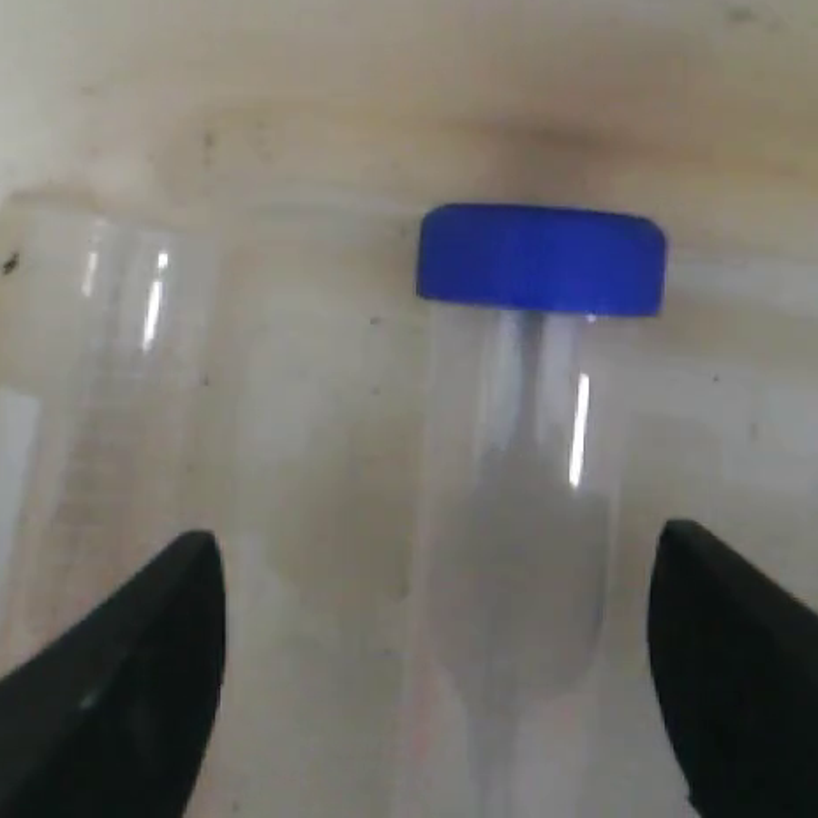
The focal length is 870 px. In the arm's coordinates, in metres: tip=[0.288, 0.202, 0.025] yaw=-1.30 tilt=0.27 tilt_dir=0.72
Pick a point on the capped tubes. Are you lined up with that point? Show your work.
Capped tubes: at (520, 503)
Going straight down, the gripper lands at: (449, 535)
Gap right in the picture ≈ 0.012 m
Gap up in the picture ≈ 0.006 m
Picture right, in the arm's axes = (cos(yaw), sin(yaw)) = (cos(-1.30), sin(-1.30)) = (0.267, -0.964)
Picture up, in the arm's axes = (-sin(yaw), cos(yaw)) = (0.964, 0.267)
Move = gap right × picture right + gap up × picture up = 0.012 × (0.267, -0.964) + 0.006 × (0.964, 0.267) = (0.009, -0.010) m
New position = tip + move = (0.288, 0.202) + (0.009, -0.010) = (0.297, 0.192) m
Distance to move = √(0.009² + (-0.010)²) = 0.013 m
Lined up (within 0.02 m)? 0.013 < 0.02, so yes
